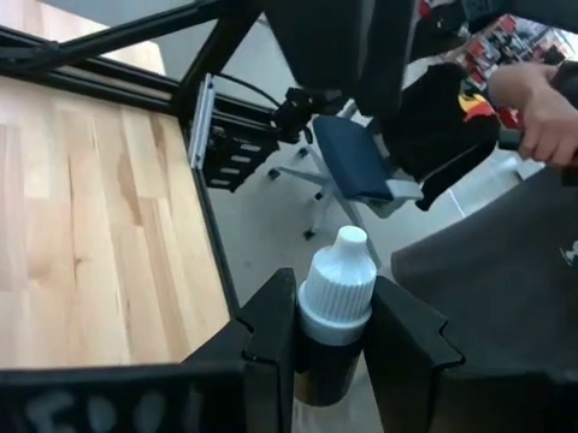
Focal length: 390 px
[INFO] farther from viewpoint the spot at (187, 254) vs the white cap located at (337, 289): spot at (187, 254)
[INFO] the spot at (428, 92) camera range (cm): 195
[INFO] estimated depth of the spot at (270, 319) (cm): 7
